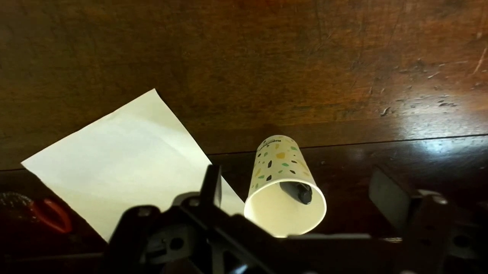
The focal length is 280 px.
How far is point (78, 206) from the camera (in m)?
0.482
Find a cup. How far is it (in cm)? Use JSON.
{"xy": [278, 210], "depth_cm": 34.6}
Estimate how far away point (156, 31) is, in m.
0.312
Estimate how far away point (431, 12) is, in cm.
28.9
